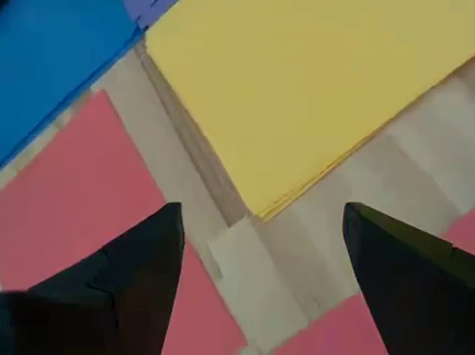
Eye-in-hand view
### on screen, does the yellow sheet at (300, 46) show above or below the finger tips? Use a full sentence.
The yellow sheet at (300, 46) appears above the finger tips in the image.

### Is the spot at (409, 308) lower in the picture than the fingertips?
Yep.

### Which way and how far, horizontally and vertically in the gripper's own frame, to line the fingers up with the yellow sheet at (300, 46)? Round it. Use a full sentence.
The sideways and vertical offset from the gripper's axis to the yellow sheet at (300, 46) is 4 cm right and 4 cm up.

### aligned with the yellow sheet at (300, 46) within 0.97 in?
Nope.

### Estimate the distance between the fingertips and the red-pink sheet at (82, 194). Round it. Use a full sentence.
From the end effector fingertips to the red-pink sheet at (82, 194) it is 33 cm.

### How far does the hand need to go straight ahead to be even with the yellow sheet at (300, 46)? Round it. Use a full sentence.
Along the gripper's pointing direction, the yellow sheet at (300, 46) lies ahead of the fingertips by 23 cm.

